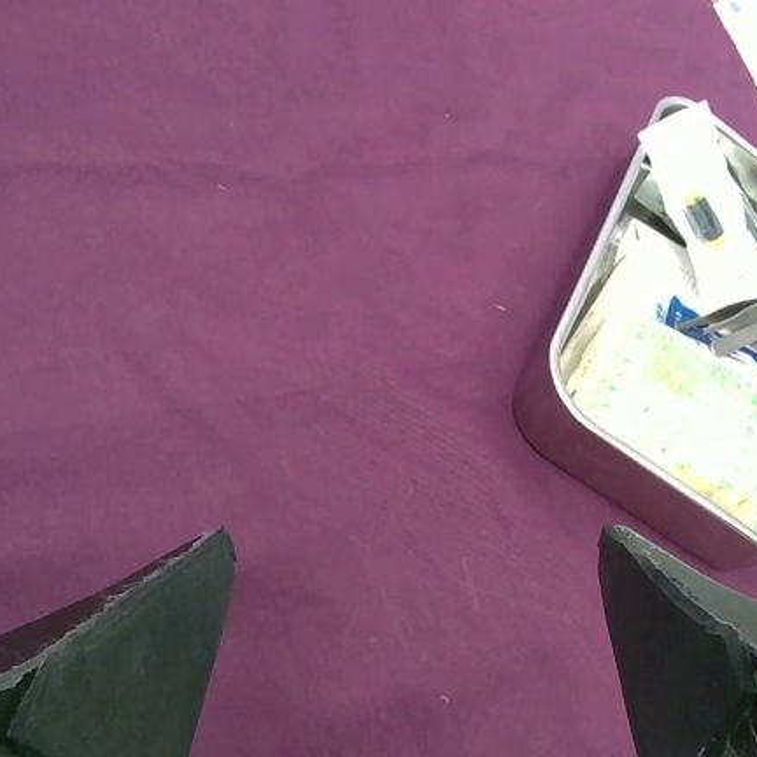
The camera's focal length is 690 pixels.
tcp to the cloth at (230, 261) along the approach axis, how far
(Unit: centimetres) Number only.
15.4

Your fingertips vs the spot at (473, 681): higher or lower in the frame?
higher

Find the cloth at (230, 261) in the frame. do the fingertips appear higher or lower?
lower

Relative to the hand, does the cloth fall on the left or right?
left

